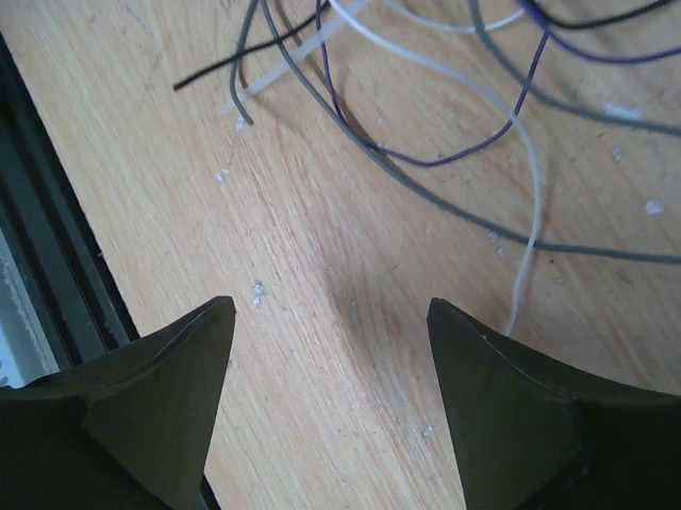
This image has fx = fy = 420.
The depth of the surface at (134, 20) is 23.6 cm.
From the viewpoint of this photo, the surface at (39, 91) is 26.3 cm away.
From where the picture was taken, the surface at (526, 129) is about 16.4 cm away.
